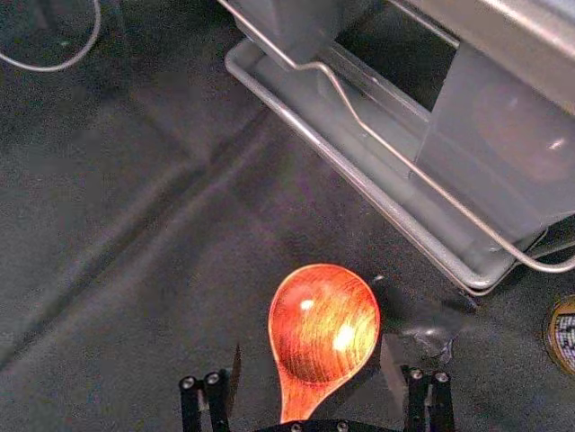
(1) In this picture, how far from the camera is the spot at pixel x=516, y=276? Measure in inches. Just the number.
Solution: 8.1
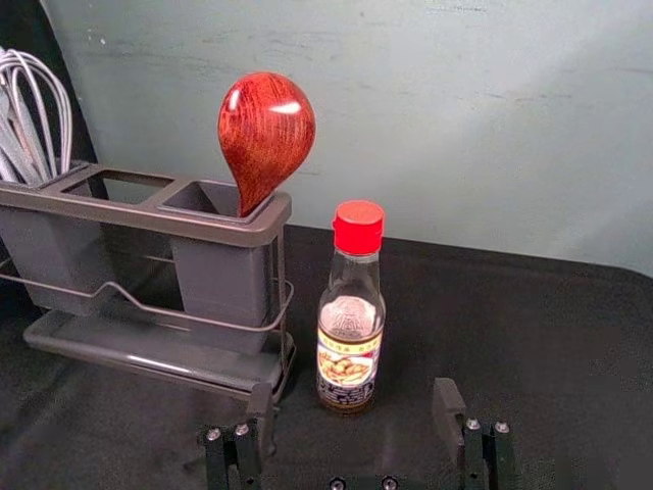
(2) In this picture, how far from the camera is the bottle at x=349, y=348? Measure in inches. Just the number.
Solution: 10.5
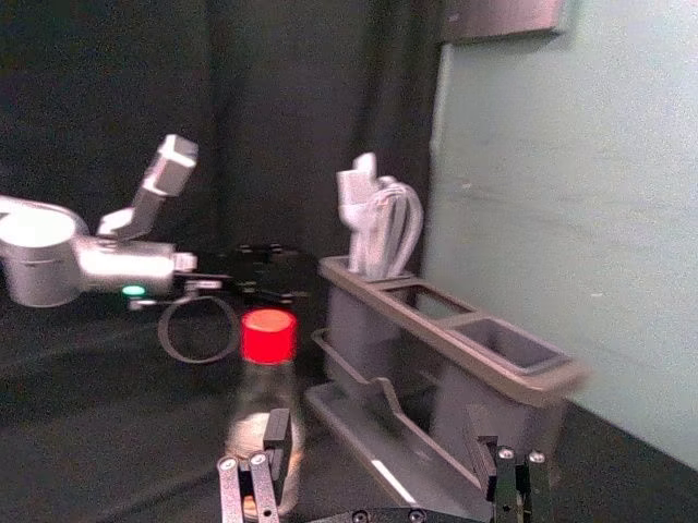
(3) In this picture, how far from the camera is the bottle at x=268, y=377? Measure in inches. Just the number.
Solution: 9.8
